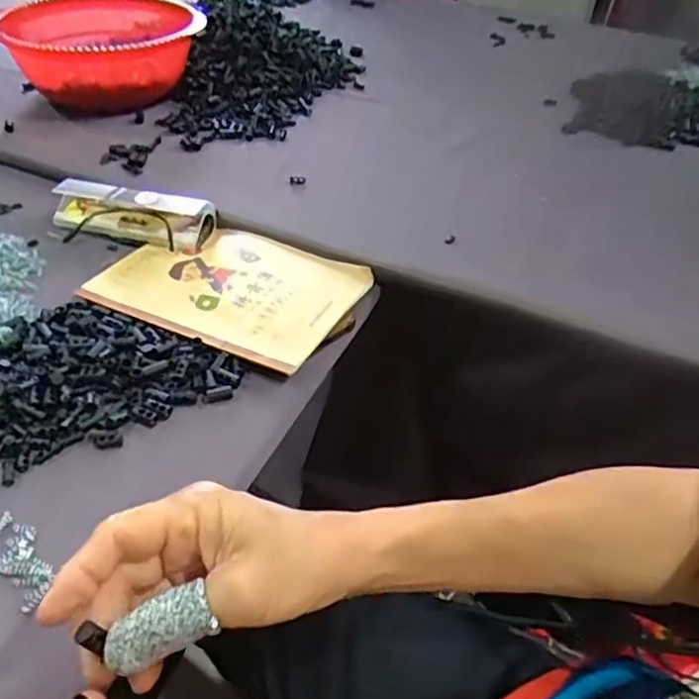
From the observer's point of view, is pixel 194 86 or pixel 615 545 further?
pixel 194 86

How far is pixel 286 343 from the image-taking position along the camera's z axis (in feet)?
1.605

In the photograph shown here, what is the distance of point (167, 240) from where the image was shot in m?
0.578

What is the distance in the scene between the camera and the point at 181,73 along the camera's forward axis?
79.4cm

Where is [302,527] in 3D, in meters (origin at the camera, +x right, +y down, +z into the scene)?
(-0.021, 0.078, 0.273)

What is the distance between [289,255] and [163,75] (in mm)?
372

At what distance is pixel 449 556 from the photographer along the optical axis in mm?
310

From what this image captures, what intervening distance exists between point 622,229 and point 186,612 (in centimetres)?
92.8

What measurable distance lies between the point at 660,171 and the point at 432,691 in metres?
0.739

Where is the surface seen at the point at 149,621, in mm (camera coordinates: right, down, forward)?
(-81, 110, 253)

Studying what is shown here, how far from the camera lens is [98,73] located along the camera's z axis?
70.5cm

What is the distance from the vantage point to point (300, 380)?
471 millimetres

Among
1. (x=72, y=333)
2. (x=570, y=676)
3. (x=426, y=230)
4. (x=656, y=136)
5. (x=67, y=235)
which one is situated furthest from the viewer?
(x=426, y=230)

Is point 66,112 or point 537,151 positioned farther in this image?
point 537,151

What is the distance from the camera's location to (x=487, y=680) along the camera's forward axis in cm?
40.7

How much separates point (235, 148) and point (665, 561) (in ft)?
1.969

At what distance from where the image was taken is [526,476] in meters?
0.693

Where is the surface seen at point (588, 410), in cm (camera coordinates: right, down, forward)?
(21.6, 5.5, 56.6)

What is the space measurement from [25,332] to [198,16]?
52.3 centimetres

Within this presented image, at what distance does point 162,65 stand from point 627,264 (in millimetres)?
780

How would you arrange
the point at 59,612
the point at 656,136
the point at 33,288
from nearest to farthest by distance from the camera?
the point at 59,612, the point at 33,288, the point at 656,136

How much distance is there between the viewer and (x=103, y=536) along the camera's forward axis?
0.257 metres
